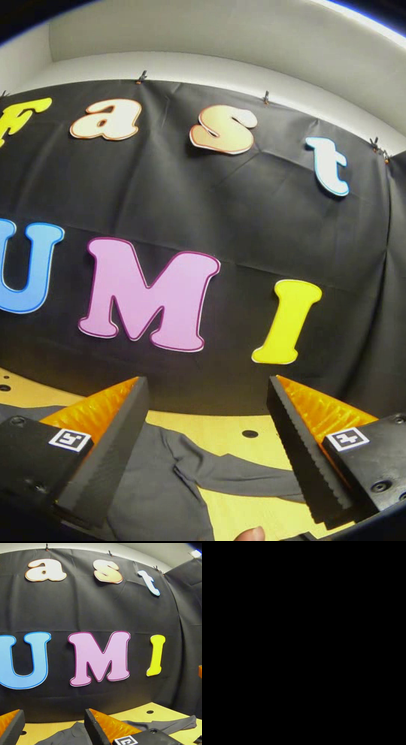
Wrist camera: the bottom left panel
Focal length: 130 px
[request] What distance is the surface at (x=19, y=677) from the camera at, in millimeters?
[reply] 504
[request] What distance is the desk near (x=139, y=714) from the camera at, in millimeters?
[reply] 750
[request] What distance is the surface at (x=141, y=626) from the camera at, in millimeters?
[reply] 798
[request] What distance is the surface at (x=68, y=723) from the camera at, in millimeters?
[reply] 638
